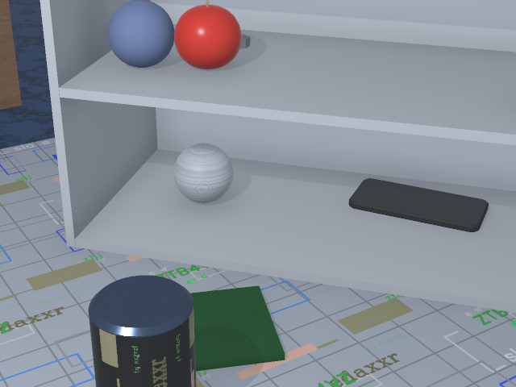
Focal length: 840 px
Quick one: depth of the ball at (140, 33) in cm? Number only. 80.7
Which of these two is further from the camera: the phone at (420, 205), the surface at (146, 308)? phone at (420, 205)
Camera-to-surface at (164, 146) range in cm? Number only. 107.2
